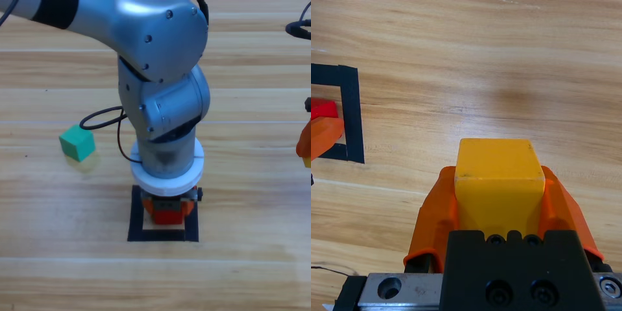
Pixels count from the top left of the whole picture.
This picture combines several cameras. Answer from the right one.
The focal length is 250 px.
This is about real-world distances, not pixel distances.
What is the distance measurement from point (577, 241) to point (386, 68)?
23.7cm

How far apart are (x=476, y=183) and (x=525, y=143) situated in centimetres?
4.2

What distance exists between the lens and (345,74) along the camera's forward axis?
262 mm

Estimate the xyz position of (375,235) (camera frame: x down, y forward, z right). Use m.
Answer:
(0.102, 0.329, -0.116)

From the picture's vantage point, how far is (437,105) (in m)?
0.258

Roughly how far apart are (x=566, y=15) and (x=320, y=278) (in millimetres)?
445

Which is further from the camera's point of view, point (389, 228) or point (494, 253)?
point (389, 228)

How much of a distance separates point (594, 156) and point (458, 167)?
0.614ft

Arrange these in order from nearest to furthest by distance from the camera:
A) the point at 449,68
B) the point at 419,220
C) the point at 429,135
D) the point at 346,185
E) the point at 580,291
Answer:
the point at 580,291, the point at 419,220, the point at 449,68, the point at 429,135, the point at 346,185

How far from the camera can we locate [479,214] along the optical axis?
0.389 feet

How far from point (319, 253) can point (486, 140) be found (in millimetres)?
332

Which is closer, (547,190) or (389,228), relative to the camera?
(547,190)

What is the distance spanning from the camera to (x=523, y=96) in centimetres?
24.1

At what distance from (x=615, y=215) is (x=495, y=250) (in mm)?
252

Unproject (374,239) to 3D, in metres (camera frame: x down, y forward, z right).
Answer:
(0.108, 0.331, -0.117)

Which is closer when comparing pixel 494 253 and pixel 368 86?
pixel 494 253

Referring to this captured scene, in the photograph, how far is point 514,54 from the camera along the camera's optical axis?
0.229 meters

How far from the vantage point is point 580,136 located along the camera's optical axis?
245 mm

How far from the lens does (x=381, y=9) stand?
0.236 metres

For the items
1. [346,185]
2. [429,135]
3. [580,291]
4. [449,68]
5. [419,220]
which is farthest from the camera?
[346,185]

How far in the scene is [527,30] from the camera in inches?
8.69

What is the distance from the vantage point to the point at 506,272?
2.66 inches

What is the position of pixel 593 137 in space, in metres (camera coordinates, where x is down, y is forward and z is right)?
(-0.018, 0.243, 0.126)
